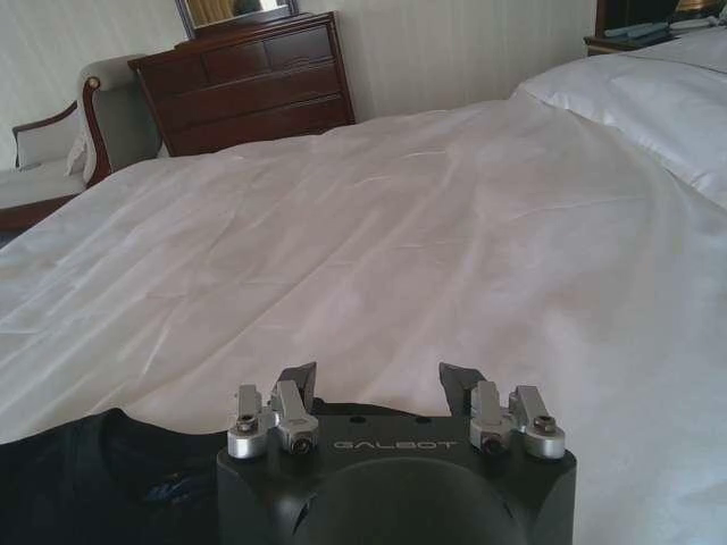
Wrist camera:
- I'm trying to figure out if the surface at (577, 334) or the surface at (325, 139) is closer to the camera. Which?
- The surface at (577, 334) is nearer the lens.
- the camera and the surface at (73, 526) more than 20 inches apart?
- Nope.
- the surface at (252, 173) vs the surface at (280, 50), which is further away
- That's the surface at (280, 50).
